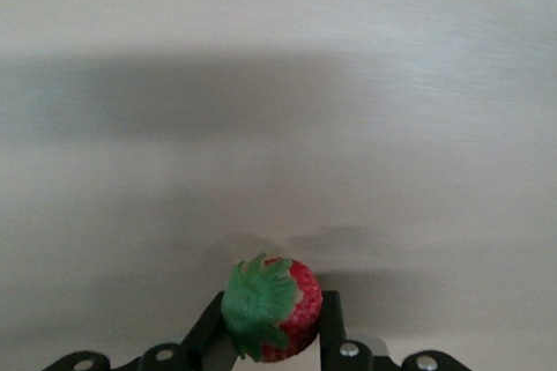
Prompt: Tell me how wide the strawberry is. Use cm. Just the number.
Response: 3

